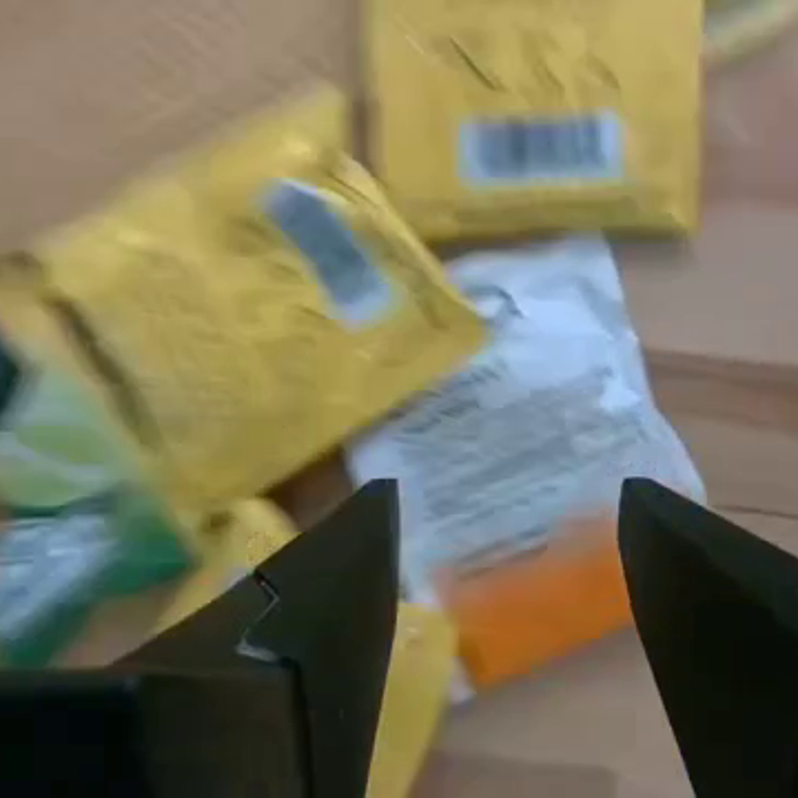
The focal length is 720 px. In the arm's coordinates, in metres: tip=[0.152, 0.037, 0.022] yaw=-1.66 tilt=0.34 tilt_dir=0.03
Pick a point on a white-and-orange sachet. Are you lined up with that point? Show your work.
White-and-orange sachet: pixel (524, 479)
Where the gripper would land: (514, 481)
Gap right in the image ≈ 0.002 m
Gap up in the image ≈ 0.000 m
Image right, in the arm's axes = (cos(yaw), sin(yaw)) = (cos(-1.66), sin(-1.66)) = (-0.089, -0.996)
Image up, in the arm's axes = (-sin(yaw), cos(yaw)) = (0.996, -0.089)
Move = gap right × image right + gap up × image up = 0.002 × (-0.089, -0.996) + 0.000 × (0.996, -0.089) = (0.000, -0.002) m
Goal = tip + move = (0.152, 0.037) + (0.000, -0.002) = (0.152, 0.035) m
Length of the move = √(0.000² + (-0.002)²) = 0.002 m
Lined up (within 0.02 m)? 0.002 < 0.02, so yes
